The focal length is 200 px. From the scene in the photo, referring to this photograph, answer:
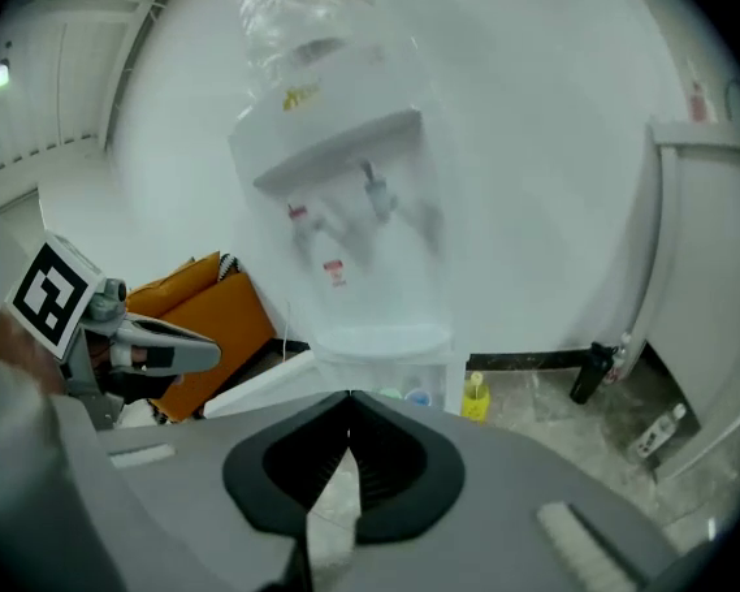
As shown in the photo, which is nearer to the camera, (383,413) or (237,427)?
(237,427)

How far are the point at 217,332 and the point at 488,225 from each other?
43.61 inches

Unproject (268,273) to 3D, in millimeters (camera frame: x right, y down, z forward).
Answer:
(-445, -99, 794)

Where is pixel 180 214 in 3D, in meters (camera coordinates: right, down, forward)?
(-1.069, -0.480, 0.779)

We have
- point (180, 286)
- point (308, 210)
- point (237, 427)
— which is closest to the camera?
point (237, 427)

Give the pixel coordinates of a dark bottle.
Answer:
(589, 372)

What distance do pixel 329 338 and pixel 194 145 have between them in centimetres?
104.2

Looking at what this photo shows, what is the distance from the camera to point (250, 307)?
2.912ft

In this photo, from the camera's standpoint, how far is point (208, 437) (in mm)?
48

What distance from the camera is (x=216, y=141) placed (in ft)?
1.71

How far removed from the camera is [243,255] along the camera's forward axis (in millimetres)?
787

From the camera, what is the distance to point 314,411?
0.267ft

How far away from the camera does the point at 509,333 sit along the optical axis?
573 millimetres

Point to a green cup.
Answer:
[390, 393]

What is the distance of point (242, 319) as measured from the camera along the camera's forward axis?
85.8cm

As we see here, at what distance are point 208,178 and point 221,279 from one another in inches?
18.80

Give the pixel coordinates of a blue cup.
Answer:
(418, 397)

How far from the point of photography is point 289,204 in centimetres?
27.8

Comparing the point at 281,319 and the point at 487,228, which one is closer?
the point at 487,228

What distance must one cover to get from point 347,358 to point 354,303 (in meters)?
0.10

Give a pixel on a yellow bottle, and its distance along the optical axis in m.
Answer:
(475, 396), 0.532 m
